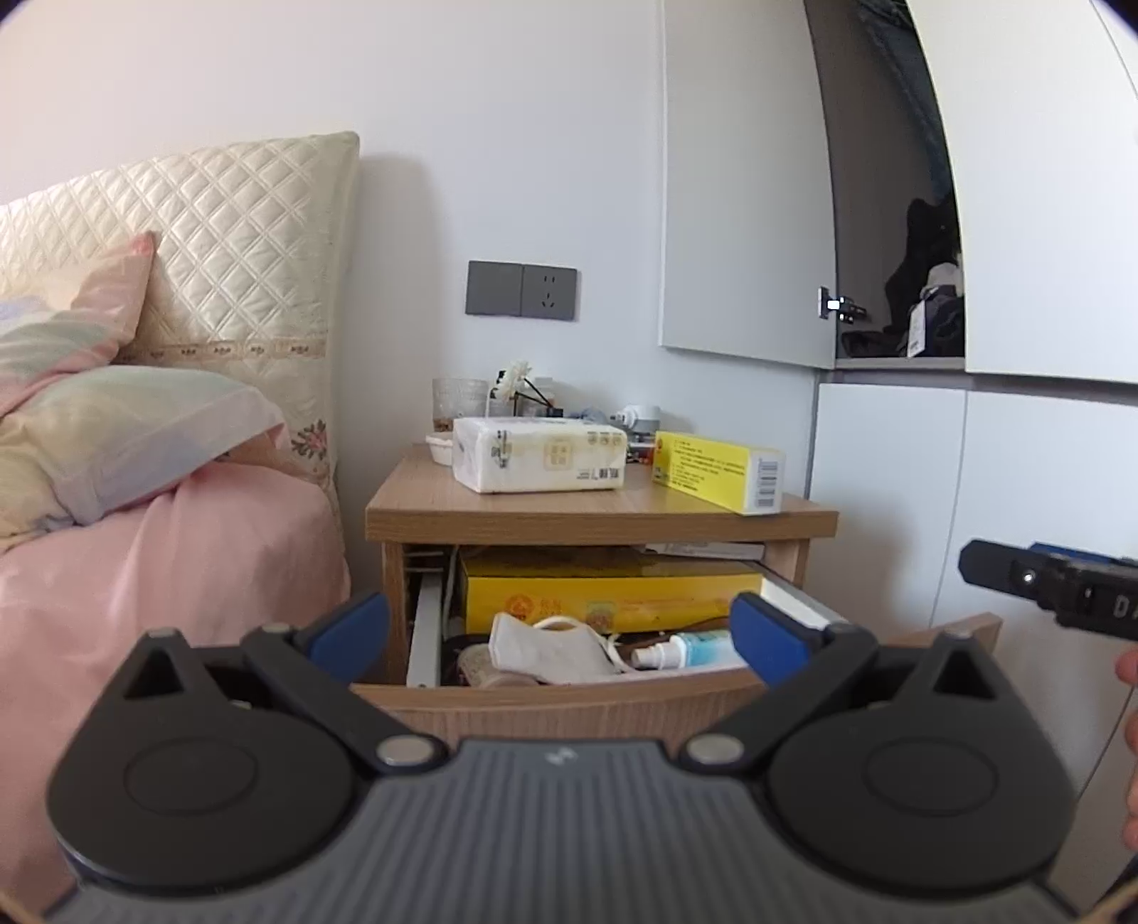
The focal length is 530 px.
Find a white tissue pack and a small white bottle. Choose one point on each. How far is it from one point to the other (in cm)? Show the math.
White tissue pack: pixel (499, 453), depth ≈ 41.5 cm
Small white bottle: pixel (689, 649), depth ≈ 39.9 cm
Offset in the image plane ≈ 21.8 cm
Depth offset = 41.5 - 39.9 = 1.6 cm
Straight-line distance = √(offset in the image plane² + depth offset²) = √(21.8² + 1.6²) = 21.9 cm
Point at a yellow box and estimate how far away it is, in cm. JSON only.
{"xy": [610, 588], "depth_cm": 41.8}
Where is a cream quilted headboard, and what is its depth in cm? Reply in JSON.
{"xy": [250, 222], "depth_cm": 56.1}
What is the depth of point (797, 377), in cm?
89.7
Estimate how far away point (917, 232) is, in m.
0.822
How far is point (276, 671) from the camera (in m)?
0.074
